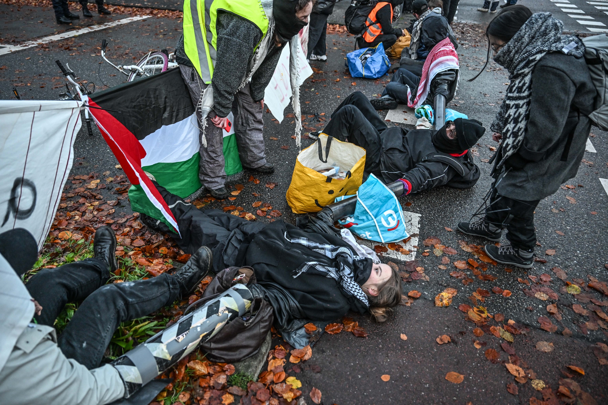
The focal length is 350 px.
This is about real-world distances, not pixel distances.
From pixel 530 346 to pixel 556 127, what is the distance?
67.2 inches

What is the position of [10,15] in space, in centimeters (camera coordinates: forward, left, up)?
(1009, 835, 533)

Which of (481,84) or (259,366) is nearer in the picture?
(259,366)

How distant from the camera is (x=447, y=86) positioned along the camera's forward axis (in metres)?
5.65

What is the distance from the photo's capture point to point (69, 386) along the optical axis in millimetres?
1715

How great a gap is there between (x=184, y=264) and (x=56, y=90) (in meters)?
5.03

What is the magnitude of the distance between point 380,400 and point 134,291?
1847mm

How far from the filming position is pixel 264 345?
8.56 ft

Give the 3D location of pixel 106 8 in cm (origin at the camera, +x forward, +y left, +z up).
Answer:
(1083, 605, 594)

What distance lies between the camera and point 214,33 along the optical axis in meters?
3.02

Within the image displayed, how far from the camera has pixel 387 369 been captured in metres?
2.59

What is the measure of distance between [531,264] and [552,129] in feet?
4.76

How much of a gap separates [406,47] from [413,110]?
8.84 feet

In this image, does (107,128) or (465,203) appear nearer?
(107,128)

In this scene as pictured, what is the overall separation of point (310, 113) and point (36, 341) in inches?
204

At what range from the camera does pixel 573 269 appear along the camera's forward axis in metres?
3.50

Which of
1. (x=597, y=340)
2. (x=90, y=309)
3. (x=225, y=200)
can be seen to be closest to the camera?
(x=90, y=309)

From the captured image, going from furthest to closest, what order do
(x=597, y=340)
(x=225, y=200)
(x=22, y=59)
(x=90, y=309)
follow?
(x=22, y=59) → (x=225, y=200) → (x=597, y=340) → (x=90, y=309)

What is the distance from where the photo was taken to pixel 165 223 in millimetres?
3381

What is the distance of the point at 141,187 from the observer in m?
2.88

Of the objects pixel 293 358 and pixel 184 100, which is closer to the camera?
pixel 293 358

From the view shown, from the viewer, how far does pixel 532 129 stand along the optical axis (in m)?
2.66

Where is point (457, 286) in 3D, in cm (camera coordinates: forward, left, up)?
(328, -142, -78)
